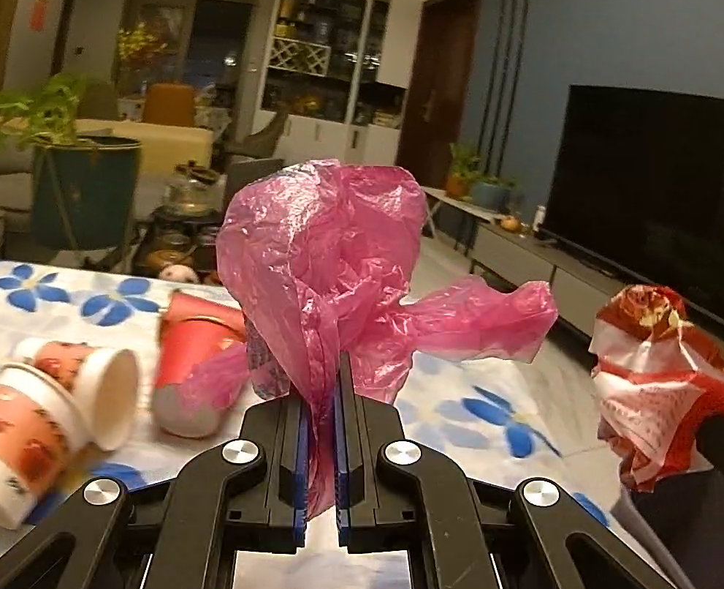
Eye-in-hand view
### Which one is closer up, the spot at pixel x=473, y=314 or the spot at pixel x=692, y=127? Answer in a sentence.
The spot at pixel x=473, y=314 is nearer.

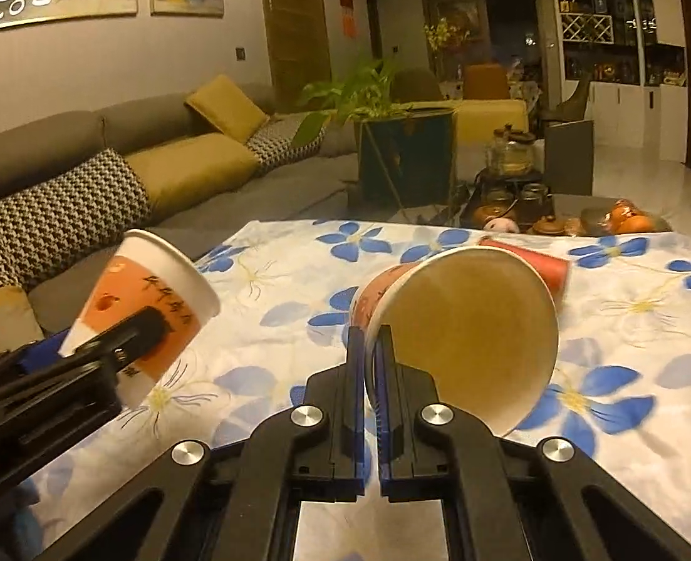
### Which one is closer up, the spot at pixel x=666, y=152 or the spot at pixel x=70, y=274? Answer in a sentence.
The spot at pixel x=70, y=274 is nearer.

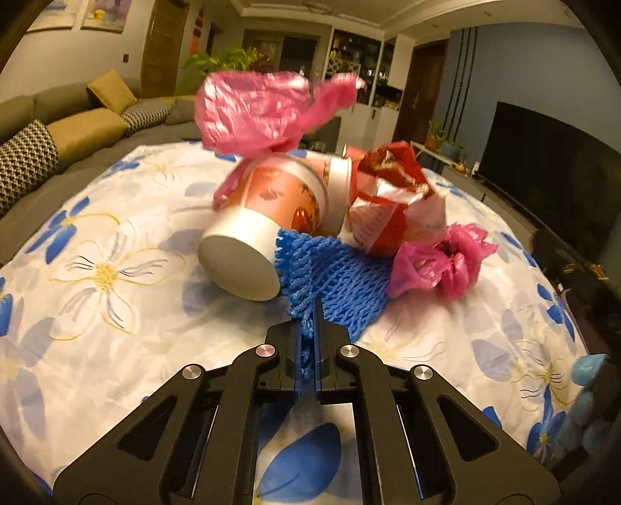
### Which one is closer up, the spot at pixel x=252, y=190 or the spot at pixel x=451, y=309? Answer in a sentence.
The spot at pixel x=252, y=190 is nearer.

